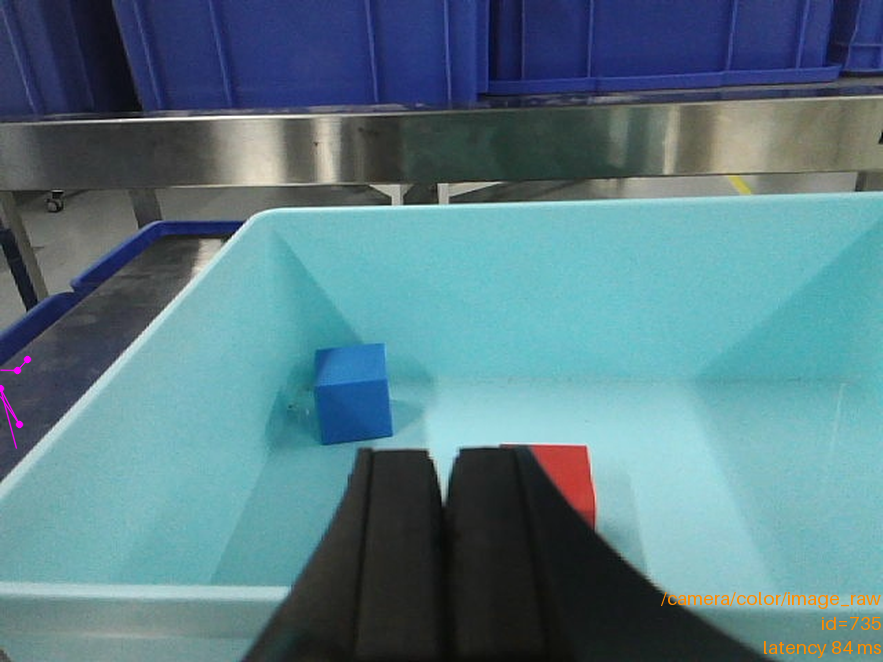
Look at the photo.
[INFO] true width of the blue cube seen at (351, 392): 0.034 m
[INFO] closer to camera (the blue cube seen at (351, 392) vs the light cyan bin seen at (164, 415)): The light cyan bin
